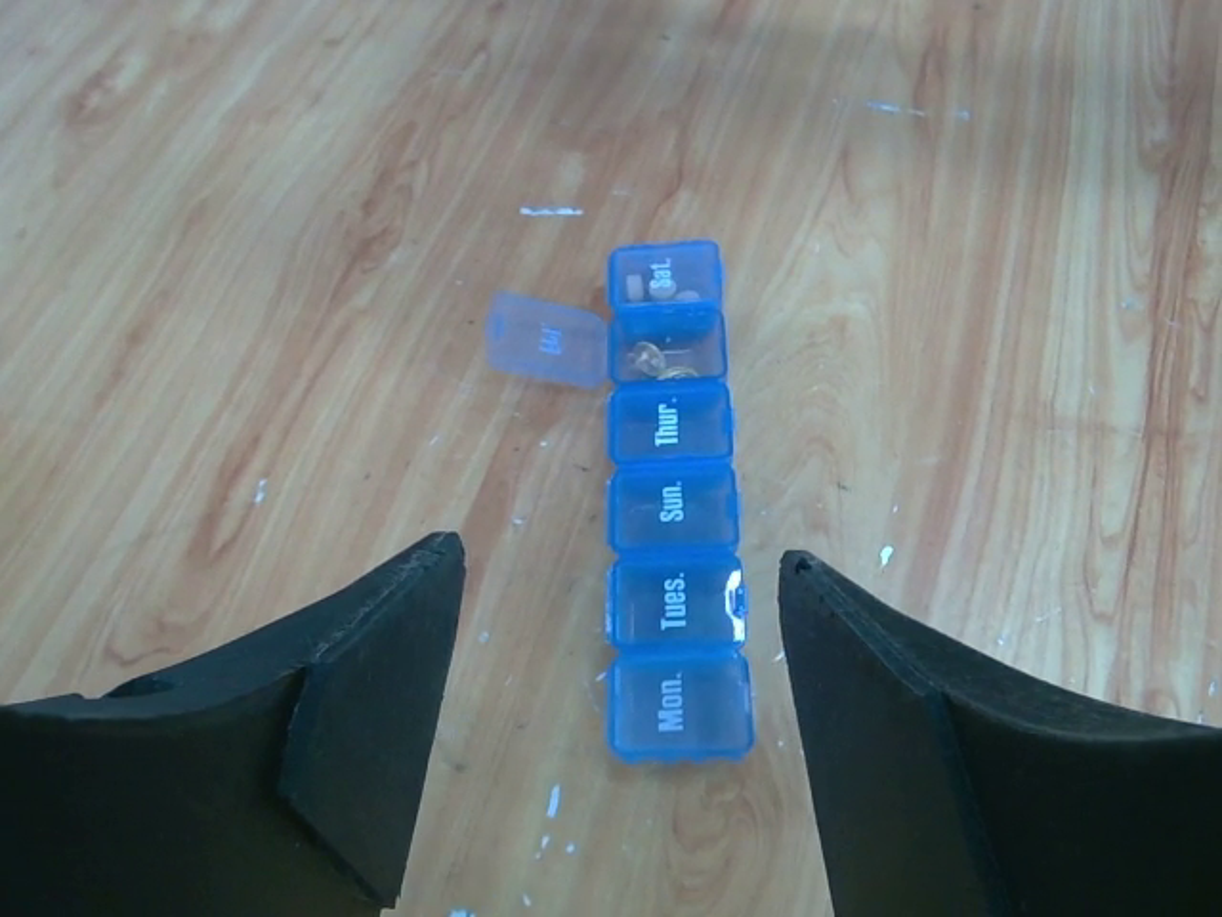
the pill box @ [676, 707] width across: 2.7 centimeters
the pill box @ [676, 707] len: 3.7 centimeters
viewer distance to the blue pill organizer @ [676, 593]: 21.2 centimeters
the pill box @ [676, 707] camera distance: 19.6 centimeters
